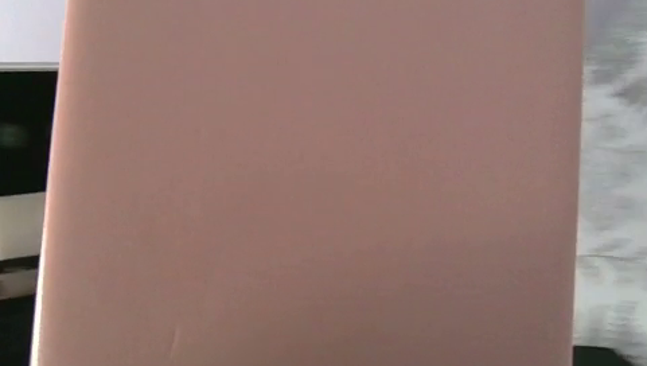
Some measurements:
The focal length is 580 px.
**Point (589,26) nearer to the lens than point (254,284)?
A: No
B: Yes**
A

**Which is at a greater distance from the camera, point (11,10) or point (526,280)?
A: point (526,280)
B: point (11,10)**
B

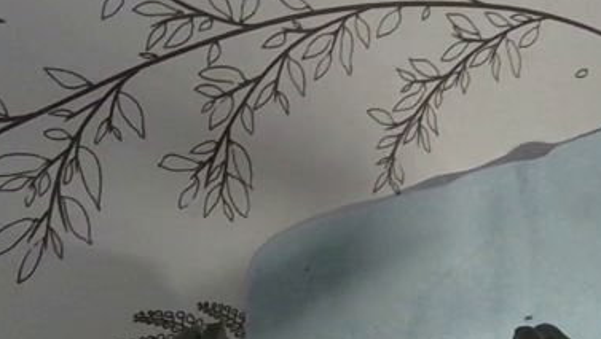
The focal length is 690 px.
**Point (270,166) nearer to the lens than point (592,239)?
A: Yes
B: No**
A

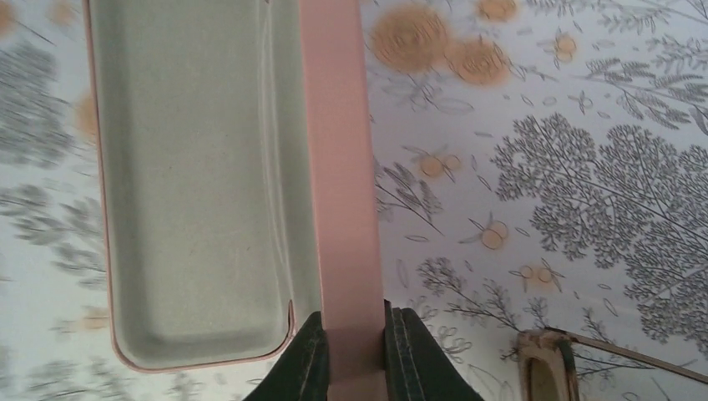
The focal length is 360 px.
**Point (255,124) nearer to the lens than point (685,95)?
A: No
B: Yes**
B

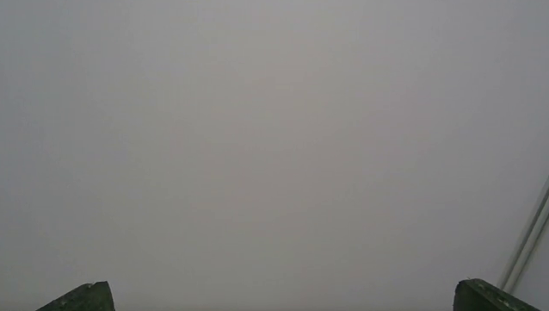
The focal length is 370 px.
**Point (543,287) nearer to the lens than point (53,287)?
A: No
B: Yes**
A

